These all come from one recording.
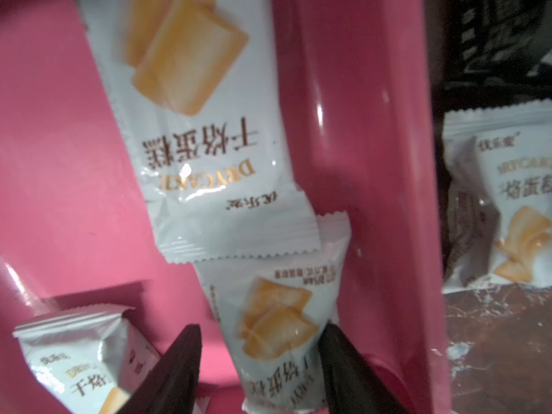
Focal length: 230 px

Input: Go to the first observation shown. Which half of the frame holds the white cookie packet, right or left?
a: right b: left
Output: a
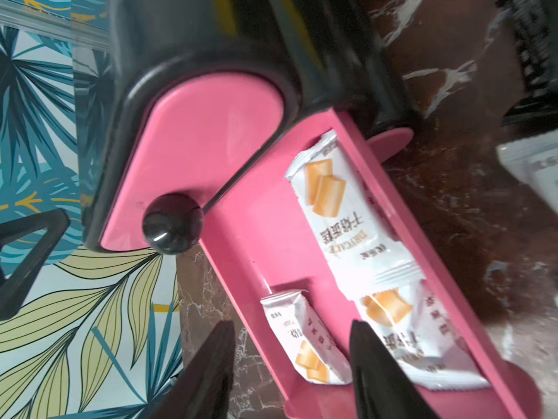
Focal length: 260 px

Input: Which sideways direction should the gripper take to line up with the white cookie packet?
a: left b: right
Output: b
